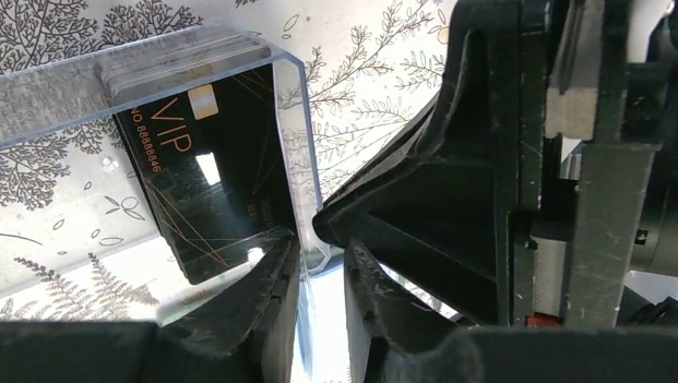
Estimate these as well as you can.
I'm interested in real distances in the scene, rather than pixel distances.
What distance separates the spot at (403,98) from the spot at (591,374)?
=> 9 in
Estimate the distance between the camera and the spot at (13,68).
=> 6 in
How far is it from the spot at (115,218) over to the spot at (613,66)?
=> 8 in
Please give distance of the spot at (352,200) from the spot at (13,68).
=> 5 in
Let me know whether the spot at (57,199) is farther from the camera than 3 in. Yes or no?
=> yes
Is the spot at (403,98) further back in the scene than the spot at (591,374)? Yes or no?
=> yes
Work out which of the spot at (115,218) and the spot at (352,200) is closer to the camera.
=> the spot at (352,200)
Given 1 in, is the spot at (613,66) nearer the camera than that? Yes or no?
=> no
